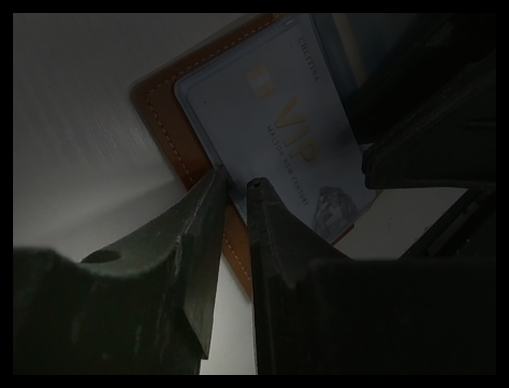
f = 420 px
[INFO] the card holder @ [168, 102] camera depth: 0.139 metres
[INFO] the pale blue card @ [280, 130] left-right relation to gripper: right
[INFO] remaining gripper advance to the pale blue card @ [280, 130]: 0.021 metres
